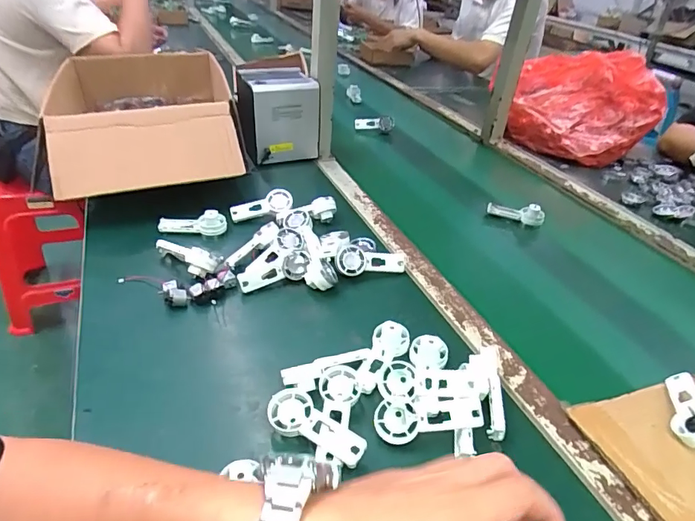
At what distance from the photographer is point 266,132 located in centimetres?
83.2

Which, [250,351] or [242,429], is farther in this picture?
[250,351]

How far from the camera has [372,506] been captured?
250 millimetres

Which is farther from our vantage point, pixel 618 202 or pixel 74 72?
pixel 74 72

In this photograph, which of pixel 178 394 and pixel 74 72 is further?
pixel 74 72

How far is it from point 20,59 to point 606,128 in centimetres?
134.2

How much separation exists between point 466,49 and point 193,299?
1468 millimetres

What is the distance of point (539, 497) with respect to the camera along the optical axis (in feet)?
0.86

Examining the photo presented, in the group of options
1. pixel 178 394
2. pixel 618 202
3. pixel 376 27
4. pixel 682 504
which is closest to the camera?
pixel 682 504

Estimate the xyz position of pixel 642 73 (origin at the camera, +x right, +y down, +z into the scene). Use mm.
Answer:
(650, -412, 1011)

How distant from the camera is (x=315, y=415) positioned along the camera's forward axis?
1.330 feet

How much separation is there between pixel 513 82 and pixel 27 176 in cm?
126.9

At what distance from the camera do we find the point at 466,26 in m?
1.95

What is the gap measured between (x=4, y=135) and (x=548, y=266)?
4.418 ft

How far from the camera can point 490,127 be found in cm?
109.4

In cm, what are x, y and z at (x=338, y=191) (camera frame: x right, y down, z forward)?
(-1.5, -12.1, 80.5)

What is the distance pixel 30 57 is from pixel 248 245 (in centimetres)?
85.9

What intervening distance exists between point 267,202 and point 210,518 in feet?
1.68

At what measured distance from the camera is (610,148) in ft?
3.34

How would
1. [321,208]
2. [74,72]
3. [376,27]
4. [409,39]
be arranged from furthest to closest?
[376,27] → [409,39] → [74,72] → [321,208]

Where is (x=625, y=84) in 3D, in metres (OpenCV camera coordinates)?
(0.624, -0.395, 1.031)

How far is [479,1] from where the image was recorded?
1.78 metres

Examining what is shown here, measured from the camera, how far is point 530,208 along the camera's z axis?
0.79 meters
